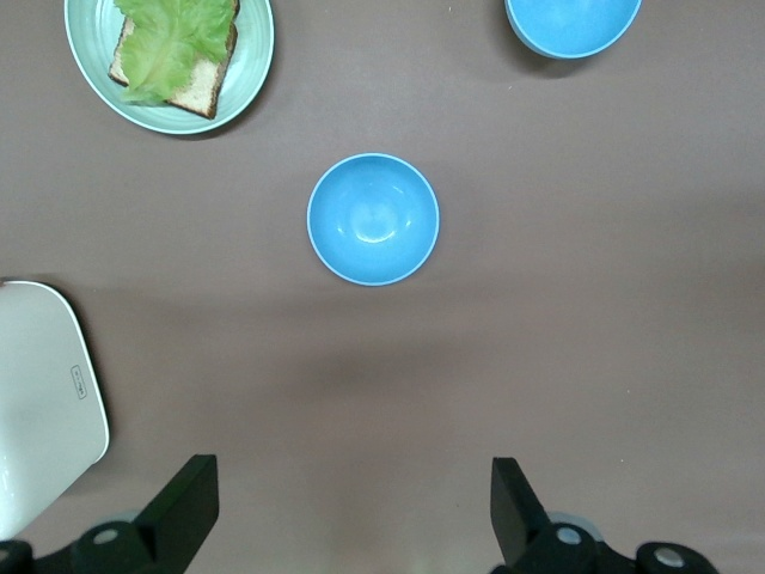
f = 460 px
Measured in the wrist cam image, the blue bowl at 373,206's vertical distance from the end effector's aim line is 12.5 cm up.
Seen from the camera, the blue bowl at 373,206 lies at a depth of 50.3 cm.
